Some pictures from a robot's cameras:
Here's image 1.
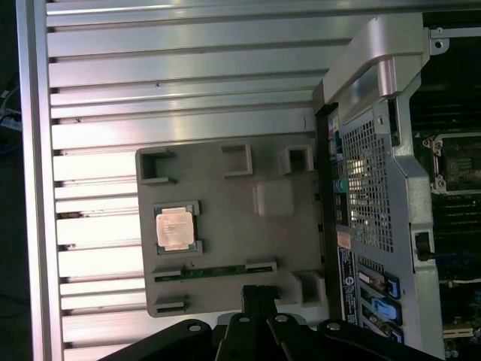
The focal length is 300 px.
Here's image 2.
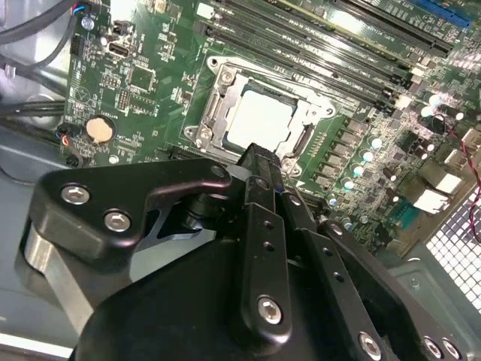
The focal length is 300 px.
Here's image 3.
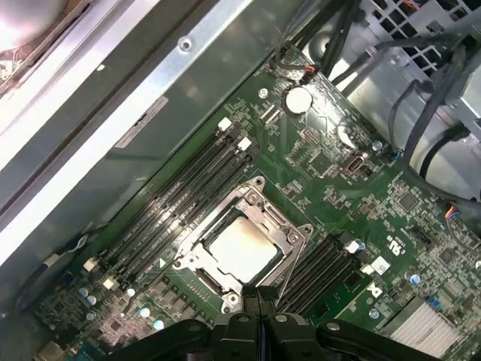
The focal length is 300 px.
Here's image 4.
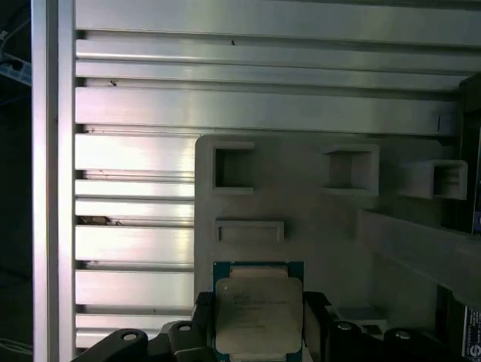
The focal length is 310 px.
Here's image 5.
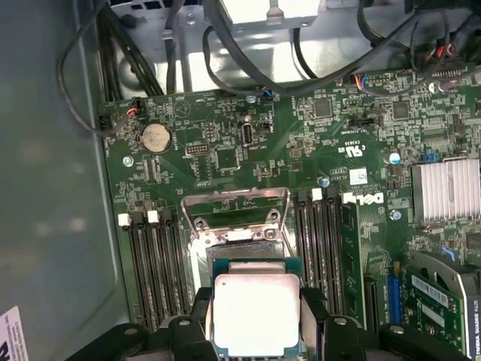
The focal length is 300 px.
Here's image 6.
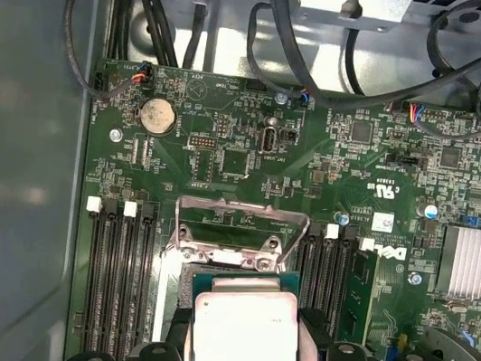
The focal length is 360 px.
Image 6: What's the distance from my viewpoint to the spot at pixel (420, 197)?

Approx. 9.0 in

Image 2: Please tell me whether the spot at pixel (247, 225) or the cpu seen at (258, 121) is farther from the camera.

The cpu seen at (258, 121)

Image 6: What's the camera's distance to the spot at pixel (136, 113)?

Approx. 8.3 in

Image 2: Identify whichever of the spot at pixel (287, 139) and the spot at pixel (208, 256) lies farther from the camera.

The spot at pixel (287, 139)

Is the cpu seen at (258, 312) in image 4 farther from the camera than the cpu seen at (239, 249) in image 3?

No

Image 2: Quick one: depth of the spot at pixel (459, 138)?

Approx. 8.9 in

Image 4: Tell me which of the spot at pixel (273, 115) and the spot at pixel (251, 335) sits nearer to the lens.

The spot at pixel (251, 335)

